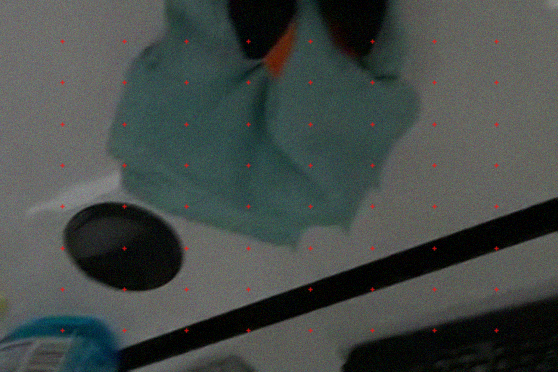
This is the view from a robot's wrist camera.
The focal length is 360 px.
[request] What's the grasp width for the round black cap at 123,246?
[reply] 3.6 inches
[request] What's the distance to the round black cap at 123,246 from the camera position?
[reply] 11.2 inches
